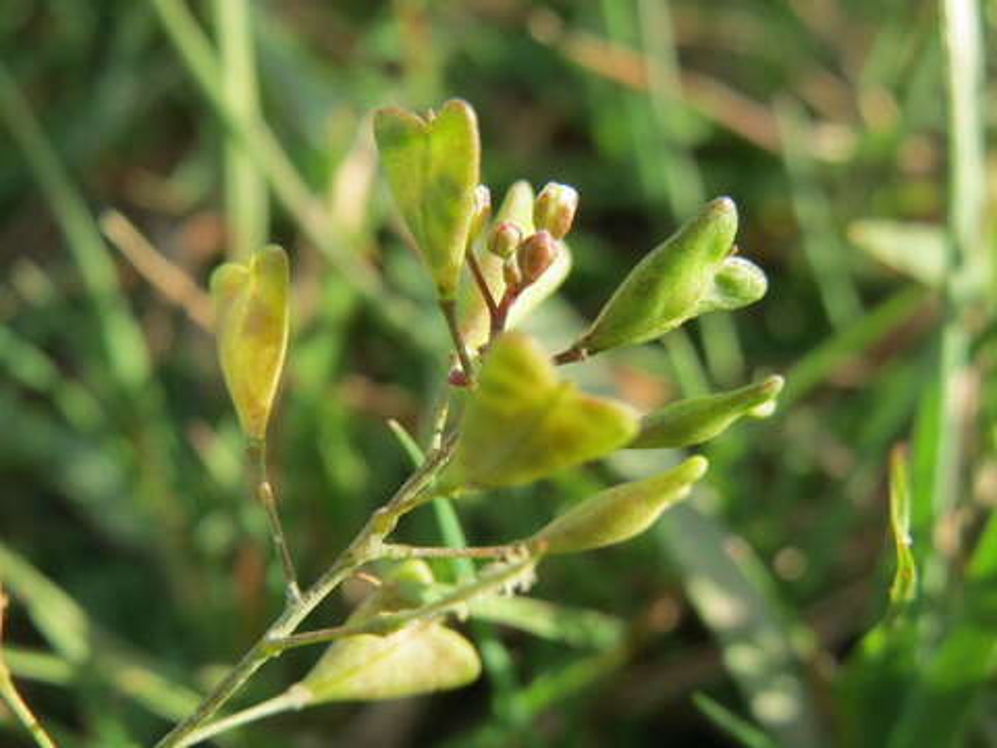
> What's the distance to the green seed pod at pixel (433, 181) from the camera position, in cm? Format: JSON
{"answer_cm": 8.2}
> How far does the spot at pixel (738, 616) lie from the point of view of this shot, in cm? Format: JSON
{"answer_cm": 12.3}
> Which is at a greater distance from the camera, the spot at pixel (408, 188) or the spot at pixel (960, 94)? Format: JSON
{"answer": "spot at pixel (960, 94)"}
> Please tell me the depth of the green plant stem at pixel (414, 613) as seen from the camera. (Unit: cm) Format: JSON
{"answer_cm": 8.0}
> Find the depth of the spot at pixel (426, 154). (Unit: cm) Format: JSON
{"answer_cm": 8.2}
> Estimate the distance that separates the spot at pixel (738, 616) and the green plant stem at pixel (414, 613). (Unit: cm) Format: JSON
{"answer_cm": 4.6}
